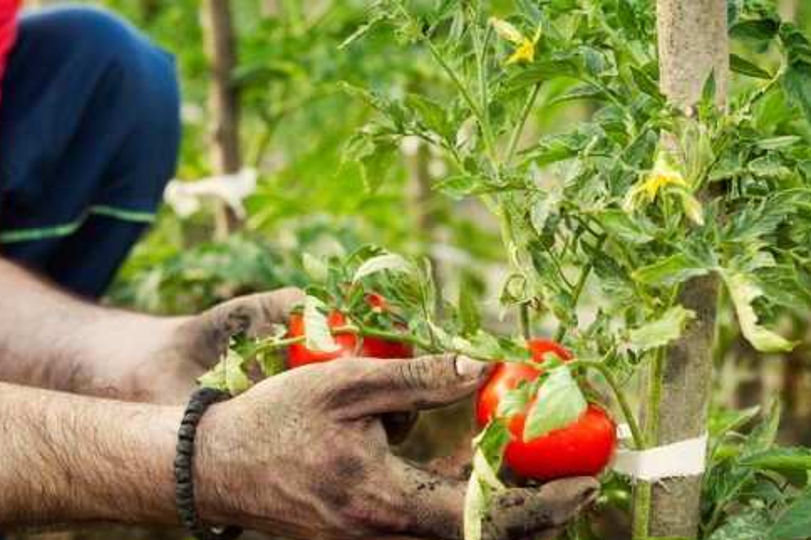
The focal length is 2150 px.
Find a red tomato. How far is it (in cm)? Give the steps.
Pixel: (557, 443)
Edge pixels: (491, 374), (597, 473)
Size in the image = sqrt((597 - 491)**2 + (473 - 374)**2) = 145 px
Physical size ~ 6.6 cm
Depth = focal length * physical size / size in the image = 2150 * 6.6 / 145 = 97.9 cm
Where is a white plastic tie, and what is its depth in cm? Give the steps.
Pixel: (661, 460)
Edge pixels: (610, 465), (704, 458)
Size in the image = sqrt((704 - 610)**2 + (465 - 458)**2) = 94 px
Physical size ~ 4.5 cm
Depth = focal length * physical size / size in the image = 2150 * 4.5 / 94 = 102.9 cm
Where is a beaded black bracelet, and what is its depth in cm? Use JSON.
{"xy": [186, 472], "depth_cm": 103.5}
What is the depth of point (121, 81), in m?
1.530
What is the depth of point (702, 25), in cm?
98.7
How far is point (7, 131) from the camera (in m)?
1.501
